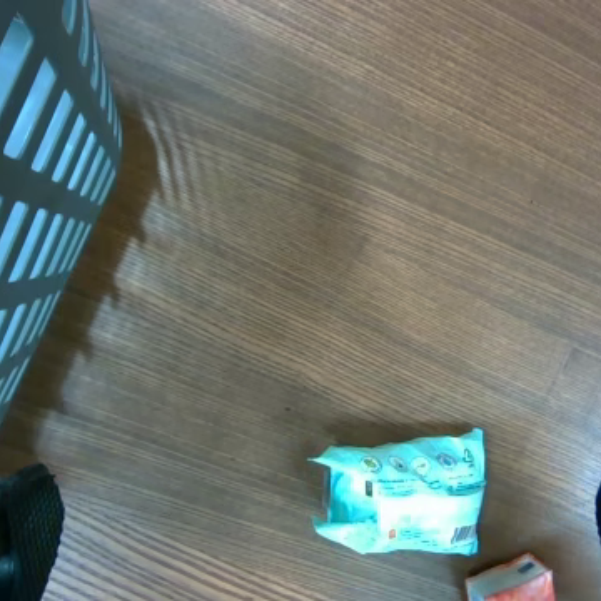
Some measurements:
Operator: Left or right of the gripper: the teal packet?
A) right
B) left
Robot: A
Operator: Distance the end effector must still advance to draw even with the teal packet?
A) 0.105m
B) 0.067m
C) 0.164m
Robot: C
